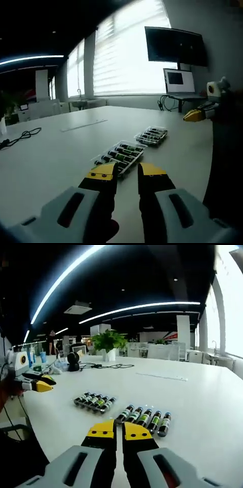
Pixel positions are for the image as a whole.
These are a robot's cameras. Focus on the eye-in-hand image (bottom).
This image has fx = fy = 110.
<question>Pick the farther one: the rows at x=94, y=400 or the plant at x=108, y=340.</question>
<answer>The plant, I'd say.</answer>
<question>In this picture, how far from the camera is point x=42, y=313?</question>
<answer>Maybe 354.4 centimeters.</answer>
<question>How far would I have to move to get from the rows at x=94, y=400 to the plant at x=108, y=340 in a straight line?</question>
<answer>It's about 78.5 centimeters.</answer>
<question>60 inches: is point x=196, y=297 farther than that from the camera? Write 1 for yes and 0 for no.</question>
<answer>1</answer>
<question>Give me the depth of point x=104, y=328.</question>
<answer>Estimated at 617.0 centimeters.</answer>
